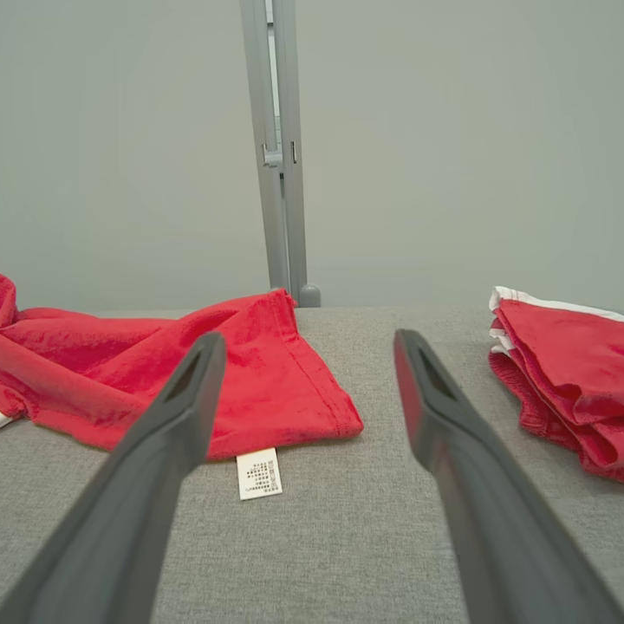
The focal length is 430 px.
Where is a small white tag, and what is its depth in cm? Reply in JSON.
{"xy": [256, 464], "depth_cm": 27.8}
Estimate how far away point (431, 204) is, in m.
0.667
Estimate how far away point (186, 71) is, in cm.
57.2
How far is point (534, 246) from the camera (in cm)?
68.0
